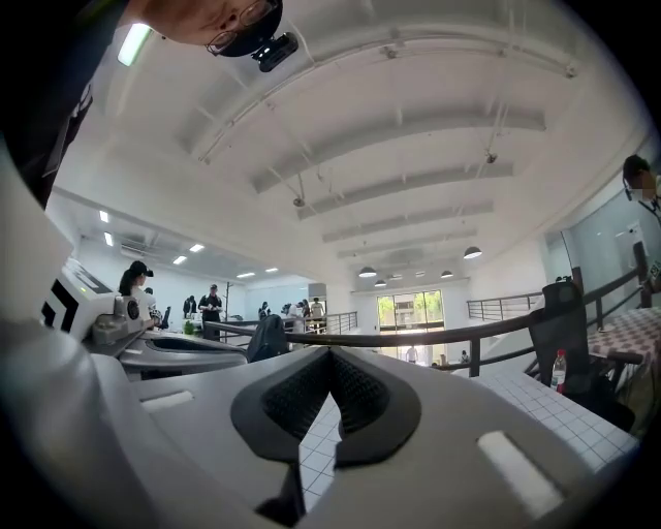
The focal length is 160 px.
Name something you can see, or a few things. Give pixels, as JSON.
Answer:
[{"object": "table", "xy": [537, 402]}]

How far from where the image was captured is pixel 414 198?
333.8 centimetres

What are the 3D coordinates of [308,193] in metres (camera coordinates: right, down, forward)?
(-0.488, -1.620, 3.207)

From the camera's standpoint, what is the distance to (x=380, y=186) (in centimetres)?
312.6

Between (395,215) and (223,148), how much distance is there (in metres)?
4.137

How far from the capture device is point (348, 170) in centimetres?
267.9

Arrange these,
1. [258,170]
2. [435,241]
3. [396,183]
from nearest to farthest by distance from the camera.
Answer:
[258,170], [396,183], [435,241]

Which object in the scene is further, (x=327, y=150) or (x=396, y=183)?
(x=396, y=183)

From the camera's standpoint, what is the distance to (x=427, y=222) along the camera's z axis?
157.21 inches

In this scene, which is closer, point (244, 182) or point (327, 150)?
point (327, 150)

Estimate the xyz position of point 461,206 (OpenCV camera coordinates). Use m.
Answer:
(3.549, -1.679, 3.359)

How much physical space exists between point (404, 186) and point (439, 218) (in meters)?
1.680

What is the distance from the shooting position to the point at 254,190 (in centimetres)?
277.2

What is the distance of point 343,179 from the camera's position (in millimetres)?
2904

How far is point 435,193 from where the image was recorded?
308.7cm

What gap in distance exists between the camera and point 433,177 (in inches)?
105.51

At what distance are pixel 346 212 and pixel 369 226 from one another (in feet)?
3.286

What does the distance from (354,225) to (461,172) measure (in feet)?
10.108
